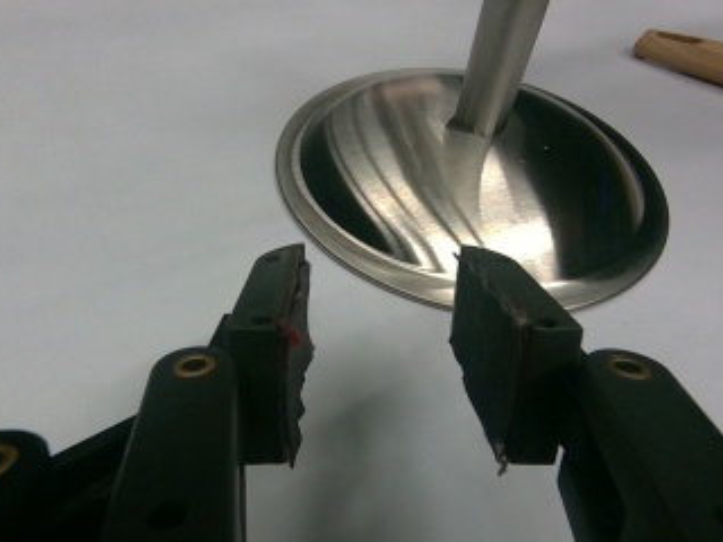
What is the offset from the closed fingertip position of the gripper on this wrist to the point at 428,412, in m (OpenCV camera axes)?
(0.013, 0.034, 0.014)

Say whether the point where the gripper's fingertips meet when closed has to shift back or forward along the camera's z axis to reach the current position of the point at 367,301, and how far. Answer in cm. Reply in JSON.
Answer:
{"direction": "forward", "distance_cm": 3.6}

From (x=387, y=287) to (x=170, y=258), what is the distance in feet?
0.226

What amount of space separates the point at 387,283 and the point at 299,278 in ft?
0.211

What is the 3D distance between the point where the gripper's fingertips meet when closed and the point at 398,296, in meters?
0.039

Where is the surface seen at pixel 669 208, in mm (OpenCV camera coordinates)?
(115, -23, 188)

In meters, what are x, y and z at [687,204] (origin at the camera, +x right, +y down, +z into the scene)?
(0.123, -0.025, 0.191)

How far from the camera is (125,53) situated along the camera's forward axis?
23.9 centimetres

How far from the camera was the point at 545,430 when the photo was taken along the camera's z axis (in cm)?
7.3

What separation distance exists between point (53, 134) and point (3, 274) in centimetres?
7.5

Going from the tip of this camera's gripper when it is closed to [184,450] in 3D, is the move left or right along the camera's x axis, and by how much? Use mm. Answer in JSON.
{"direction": "left", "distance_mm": 23}

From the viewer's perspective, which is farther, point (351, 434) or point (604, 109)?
point (604, 109)

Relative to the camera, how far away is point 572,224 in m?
0.172

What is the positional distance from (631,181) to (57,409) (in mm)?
204

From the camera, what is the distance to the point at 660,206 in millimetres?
184

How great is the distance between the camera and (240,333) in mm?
70

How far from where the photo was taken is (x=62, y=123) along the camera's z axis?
196mm

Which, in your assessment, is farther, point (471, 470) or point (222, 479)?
point (471, 470)

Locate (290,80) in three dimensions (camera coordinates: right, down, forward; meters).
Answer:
(-0.034, -0.091, 0.231)

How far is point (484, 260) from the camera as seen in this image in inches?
3.64

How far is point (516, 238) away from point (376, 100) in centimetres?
9.1

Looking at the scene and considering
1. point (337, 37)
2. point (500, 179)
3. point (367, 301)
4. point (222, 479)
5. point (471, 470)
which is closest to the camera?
point (222, 479)

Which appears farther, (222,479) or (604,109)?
(604,109)

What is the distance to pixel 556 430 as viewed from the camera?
0.072 m

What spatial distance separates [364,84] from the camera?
22.5 centimetres

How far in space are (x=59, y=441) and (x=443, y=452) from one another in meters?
0.091

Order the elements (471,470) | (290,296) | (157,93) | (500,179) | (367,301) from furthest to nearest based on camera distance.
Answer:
(157,93) > (500,179) > (367,301) > (471,470) > (290,296)
